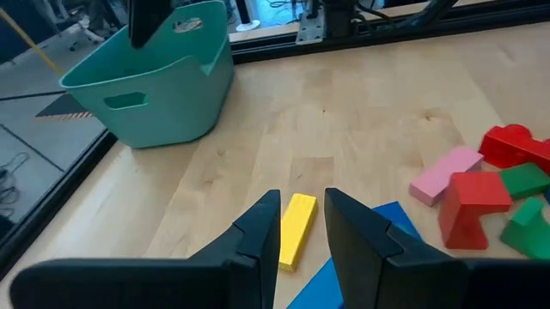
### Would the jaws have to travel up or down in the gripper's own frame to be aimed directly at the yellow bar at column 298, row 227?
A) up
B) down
B

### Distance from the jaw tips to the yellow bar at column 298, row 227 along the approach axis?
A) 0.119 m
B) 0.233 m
A

